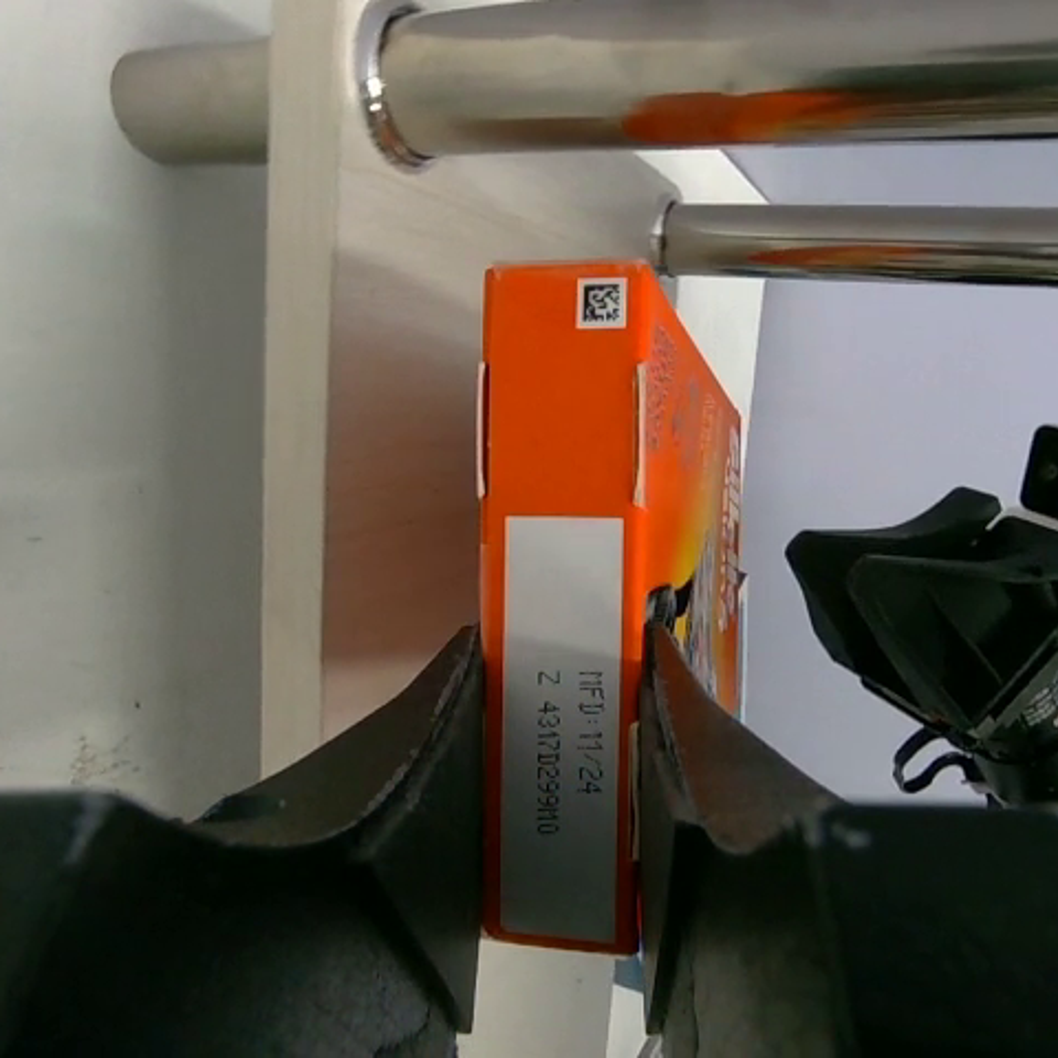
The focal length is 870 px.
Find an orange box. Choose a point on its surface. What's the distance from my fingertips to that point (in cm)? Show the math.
Where the fingertips would meet: at (572, 639), depth ~ 14.9 cm
Orange box: at (574, 441), depth ~ 12.0 cm
Forward = object depth - fingertip depth = 12.0 - 14.9 = -2.9 cm
Right of the fingertips ~ 0.1 cm
Down from the fingertips ~ -3.1 cm
Straight-line distance = sqrt(forward**2 + right**2 + down**2) = sqrt((-2.9)**2 + 0.1**2 + (-3.1)**2) = 4.2 cm
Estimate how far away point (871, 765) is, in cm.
80.7
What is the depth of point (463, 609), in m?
0.22
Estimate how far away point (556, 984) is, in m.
0.32
